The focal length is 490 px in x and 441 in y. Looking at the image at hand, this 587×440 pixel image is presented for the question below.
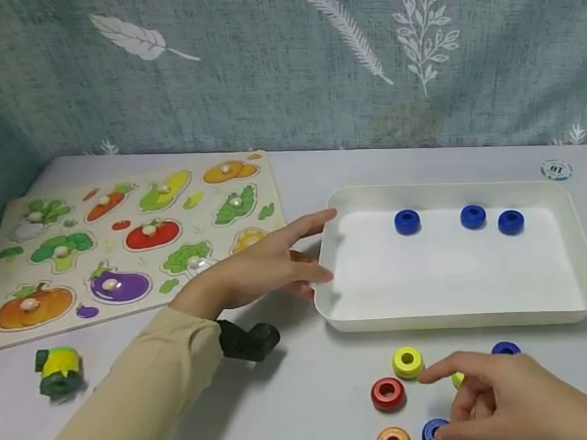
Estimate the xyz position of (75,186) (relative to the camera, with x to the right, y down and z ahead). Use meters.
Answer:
(-0.255, -0.046, 0.687)

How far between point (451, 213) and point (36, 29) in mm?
501

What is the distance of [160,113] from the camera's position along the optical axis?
682 millimetres

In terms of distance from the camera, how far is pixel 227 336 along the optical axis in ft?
1.363

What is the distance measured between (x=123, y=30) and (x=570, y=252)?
1.843ft

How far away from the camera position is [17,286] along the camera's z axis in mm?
586

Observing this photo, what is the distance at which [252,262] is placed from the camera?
1.432 ft

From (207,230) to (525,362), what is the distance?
388 mm

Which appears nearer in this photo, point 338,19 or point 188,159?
point 338,19

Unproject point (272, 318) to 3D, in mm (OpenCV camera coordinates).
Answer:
(-18, 105, 491)

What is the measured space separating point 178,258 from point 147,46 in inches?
10.73

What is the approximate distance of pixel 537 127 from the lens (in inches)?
23.48

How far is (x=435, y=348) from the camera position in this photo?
1.434 ft

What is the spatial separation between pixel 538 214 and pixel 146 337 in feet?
1.349

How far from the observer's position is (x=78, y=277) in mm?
577

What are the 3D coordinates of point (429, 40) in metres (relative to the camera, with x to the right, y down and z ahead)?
(0.153, -0.231, 0.543)

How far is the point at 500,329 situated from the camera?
0.441 m

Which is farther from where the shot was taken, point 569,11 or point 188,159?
point 188,159

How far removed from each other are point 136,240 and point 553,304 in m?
0.451

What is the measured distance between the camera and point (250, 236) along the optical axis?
571mm
